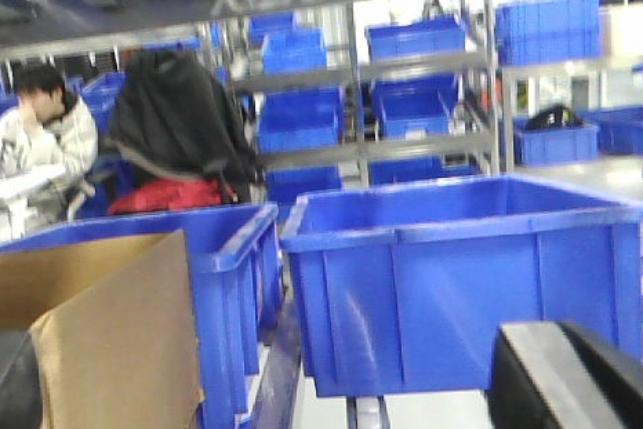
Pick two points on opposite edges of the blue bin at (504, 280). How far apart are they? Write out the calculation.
True size ≈ 33.1 cm
Edges: (295, 295), (639, 271)
Size in the image = √((639 - 295)² + (295 - 271)²) = 345 px
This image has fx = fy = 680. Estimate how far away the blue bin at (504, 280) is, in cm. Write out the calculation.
Depth = focal length · true size / size in the image = 680 · 33.1 / 345 = 65.2 cm
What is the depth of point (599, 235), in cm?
65.5
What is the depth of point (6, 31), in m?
1.138
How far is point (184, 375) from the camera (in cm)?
55.4
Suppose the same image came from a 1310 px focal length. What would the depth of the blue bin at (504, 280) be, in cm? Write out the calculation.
Depth = focal length · true size / size in the image = 1310 · 33.1 / 345 = 125.7 cm
